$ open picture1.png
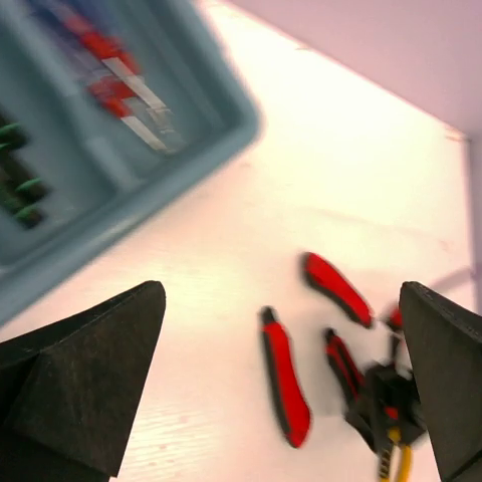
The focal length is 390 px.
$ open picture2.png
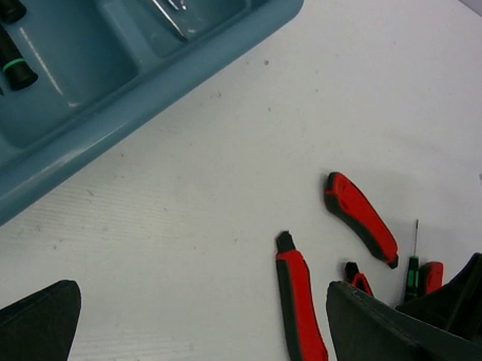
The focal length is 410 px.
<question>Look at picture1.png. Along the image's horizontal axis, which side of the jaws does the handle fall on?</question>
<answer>Right</answer>
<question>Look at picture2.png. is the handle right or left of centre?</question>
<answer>Right</answer>
